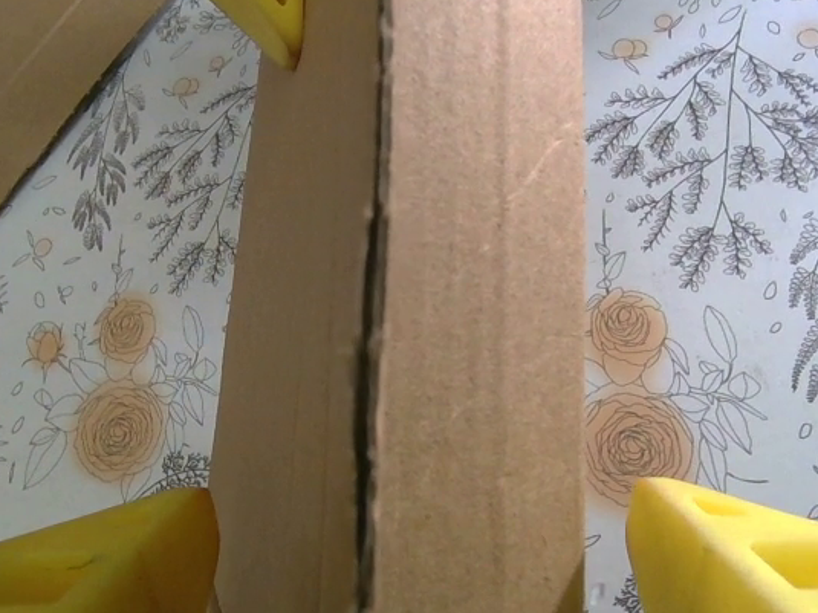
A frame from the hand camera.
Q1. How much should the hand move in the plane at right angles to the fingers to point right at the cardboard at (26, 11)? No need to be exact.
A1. left by 201 mm / up by 71 mm

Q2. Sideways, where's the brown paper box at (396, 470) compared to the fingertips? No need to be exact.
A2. left by 3 mm

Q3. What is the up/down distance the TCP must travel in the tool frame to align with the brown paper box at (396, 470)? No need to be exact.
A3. up by 23 mm

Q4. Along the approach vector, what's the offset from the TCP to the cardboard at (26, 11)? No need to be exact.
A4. 268 mm

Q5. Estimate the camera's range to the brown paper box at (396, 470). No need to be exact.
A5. 69 mm

